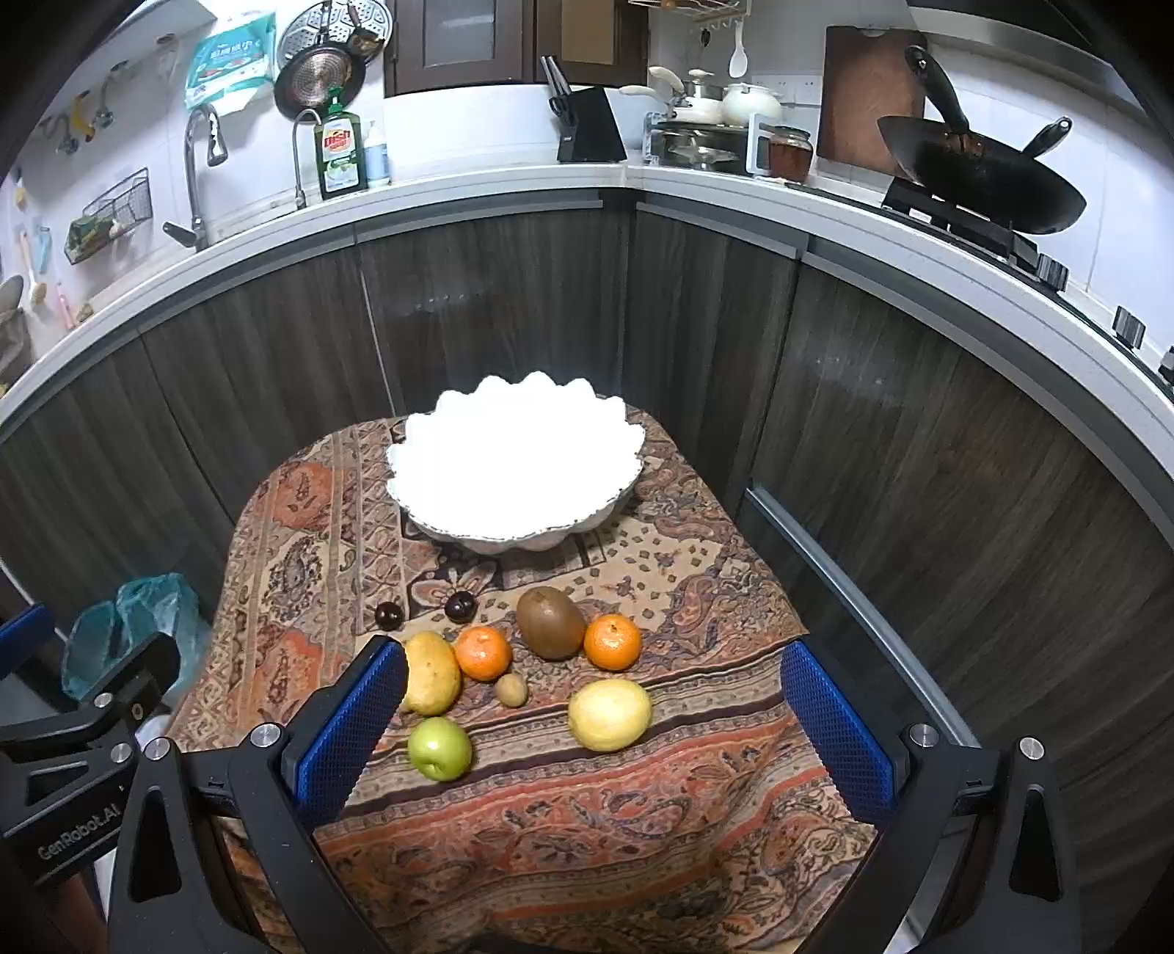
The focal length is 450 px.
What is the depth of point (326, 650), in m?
0.358
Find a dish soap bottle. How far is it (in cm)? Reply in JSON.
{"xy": [352, 166], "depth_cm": 70.0}
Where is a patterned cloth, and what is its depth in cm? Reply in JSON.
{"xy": [711, 836], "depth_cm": 24.7}
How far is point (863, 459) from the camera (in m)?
0.416
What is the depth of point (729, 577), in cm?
43.2
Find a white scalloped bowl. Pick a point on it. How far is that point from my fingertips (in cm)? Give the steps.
Where the fingertips would meet: at (598, 629), depth ~ 12.9 cm
White scalloped bowl: at (523, 465), depth ~ 54.5 cm
Forward = object depth - fingertip depth = 54.5 - 12.9 = 41.6 cm
Right of the fingertips ~ -8.7 cm
Down from the fingertips ~ -8.4 cm
Distance = sqrt(forward**2 + right**2 + down**2) = sqrt(41.6**2 + (-8.7)**2 + (-8.4)**2) = 43.3 cm
